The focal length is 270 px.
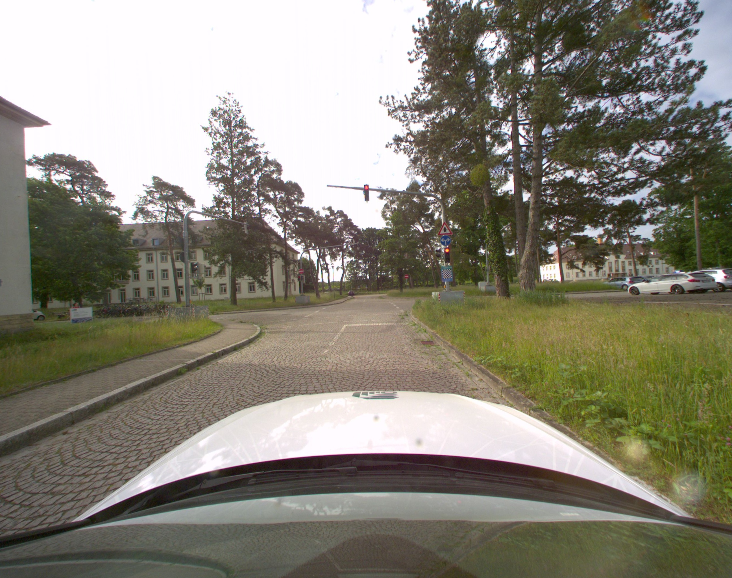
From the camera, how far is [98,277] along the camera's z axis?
30.4m

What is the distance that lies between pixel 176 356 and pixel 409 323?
27.3 feet

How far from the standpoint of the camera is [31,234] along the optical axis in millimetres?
15523

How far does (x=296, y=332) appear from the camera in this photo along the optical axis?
34.8 ft

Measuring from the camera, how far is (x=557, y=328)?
4746mm

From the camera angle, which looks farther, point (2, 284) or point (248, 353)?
point (2, 284)

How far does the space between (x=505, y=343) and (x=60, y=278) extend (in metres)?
35.8

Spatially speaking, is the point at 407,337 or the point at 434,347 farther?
the point at 407,337

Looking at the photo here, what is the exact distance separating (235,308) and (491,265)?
82.0 feet

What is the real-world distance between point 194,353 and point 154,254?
63.0 metres

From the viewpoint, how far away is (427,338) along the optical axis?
852cm

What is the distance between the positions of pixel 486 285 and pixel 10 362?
120 feet

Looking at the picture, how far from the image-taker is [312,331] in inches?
414

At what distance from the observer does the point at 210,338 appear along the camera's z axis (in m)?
9.87

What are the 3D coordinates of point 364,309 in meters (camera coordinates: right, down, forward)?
(-0.50, 1.63, 20.67)

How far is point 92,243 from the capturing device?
82.6 ft

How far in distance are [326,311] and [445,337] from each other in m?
14.0

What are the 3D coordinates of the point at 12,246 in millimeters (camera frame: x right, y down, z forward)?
(-19231, -2179, 14674)

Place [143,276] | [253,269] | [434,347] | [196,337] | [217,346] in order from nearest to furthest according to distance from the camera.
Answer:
[434,347], [217,346], [196,337], [253,269], [143,276]

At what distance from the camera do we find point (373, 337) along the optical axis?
840cm

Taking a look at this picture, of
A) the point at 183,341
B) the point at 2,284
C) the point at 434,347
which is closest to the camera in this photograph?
the point at 434,347

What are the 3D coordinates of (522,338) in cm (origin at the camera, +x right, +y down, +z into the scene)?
(246, 82, 446)

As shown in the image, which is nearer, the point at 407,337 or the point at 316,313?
the point at 407,337
